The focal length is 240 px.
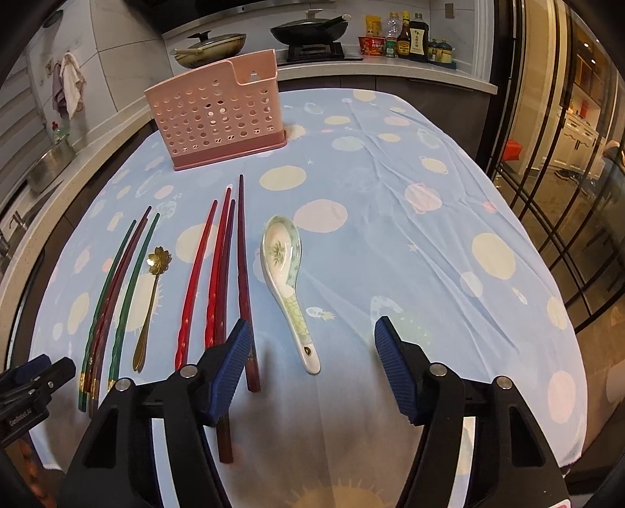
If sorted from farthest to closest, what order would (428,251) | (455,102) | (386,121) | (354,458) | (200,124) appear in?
(455,102)
(386,121)
(200,124)
(428,251)
(354,458)

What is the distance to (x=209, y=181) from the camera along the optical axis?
10.98 inches

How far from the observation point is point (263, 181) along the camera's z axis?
0.263 m

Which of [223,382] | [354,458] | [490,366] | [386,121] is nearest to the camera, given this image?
[223,382]

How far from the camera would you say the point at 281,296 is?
0.169m

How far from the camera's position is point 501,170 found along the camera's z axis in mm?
779

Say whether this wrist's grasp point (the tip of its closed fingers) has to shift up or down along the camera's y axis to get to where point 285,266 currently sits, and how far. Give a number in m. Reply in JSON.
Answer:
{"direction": "up", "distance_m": 0.034}

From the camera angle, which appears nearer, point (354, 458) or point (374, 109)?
point (354, 458)

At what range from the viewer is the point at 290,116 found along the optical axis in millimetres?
395

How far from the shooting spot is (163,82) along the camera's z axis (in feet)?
0.652

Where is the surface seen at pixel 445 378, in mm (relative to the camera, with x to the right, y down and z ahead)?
(46, 40, 68)

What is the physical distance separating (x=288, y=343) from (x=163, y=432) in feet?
0.381

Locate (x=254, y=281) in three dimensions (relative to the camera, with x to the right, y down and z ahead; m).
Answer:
(-0.046, 0.014, 0.183)

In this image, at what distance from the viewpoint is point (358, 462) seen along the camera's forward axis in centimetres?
10.1

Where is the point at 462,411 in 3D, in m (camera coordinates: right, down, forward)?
(0.044, 0.045, 0.052)

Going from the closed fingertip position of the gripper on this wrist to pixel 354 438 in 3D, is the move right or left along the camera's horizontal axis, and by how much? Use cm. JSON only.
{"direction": "right", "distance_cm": 2.2}

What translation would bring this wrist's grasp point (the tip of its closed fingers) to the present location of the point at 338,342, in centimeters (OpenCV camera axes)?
(1.4, 1.5, 2.0)

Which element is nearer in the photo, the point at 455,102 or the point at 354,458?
the point at 354,458

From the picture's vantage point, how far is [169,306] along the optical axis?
0.570 feet

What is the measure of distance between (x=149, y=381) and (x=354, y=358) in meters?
0.152

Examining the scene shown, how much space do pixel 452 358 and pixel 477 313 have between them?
4.3 centimetres

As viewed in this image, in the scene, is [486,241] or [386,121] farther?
[386,121]

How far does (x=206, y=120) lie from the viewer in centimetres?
26.1

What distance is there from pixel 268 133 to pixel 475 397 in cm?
35.0

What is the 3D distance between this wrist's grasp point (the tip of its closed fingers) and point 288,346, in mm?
34

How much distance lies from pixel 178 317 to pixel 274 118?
10.68 inches

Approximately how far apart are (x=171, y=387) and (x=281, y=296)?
0.363ft
